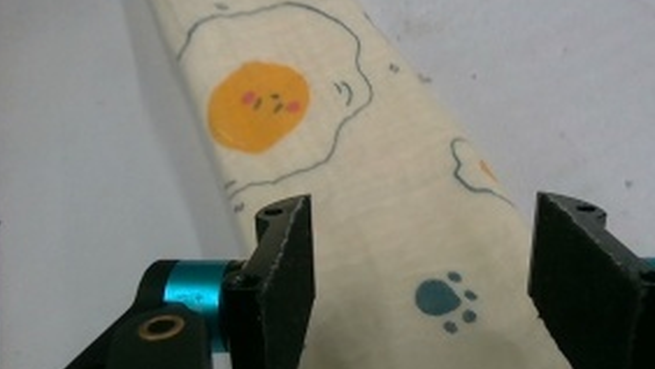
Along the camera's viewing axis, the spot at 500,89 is 7 inches out.
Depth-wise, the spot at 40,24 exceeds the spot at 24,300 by 4 inches.
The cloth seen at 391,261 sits 4 inches from the camera.
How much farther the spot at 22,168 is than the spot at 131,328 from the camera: 5 inches.
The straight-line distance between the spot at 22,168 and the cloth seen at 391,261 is 6 inches.
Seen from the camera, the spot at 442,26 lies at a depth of 8 inches.
